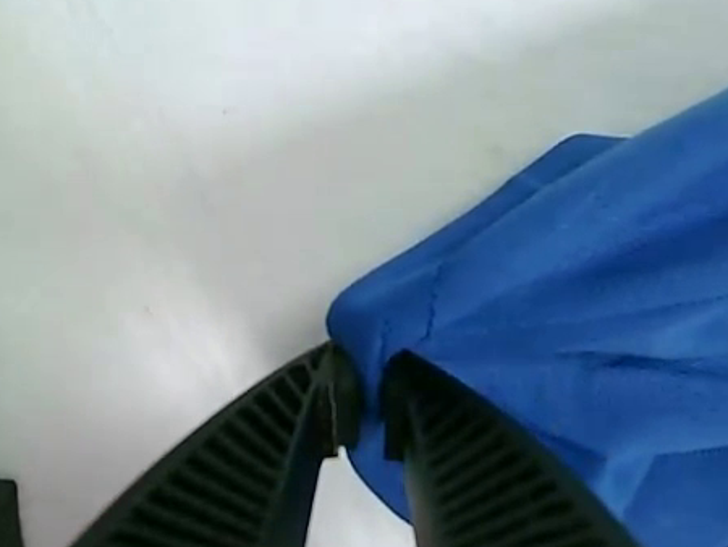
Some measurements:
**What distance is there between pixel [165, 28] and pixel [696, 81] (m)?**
0.116 m

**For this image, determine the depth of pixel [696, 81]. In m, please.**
0.154 m

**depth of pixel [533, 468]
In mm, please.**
97 mm

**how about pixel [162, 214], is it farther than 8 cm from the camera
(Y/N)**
Y

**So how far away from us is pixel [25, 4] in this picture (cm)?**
16.3 cm

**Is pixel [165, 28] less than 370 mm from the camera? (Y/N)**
Y

